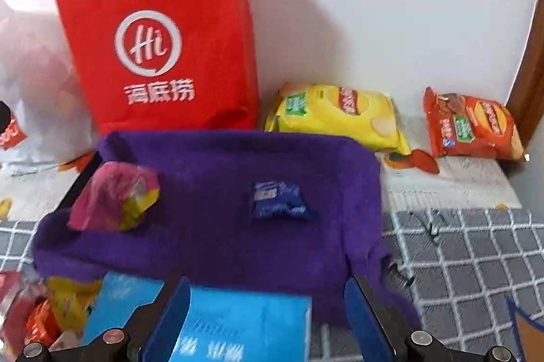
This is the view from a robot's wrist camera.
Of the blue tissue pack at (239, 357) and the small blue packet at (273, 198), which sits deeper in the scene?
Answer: The small blue packet is further.
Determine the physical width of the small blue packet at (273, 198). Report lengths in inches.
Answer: I'd say 2.0 in.
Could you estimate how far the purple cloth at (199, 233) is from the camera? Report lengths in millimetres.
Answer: Depth: 286 mm.
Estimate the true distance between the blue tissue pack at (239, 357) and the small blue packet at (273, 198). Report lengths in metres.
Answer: It comes to 0.168 m.
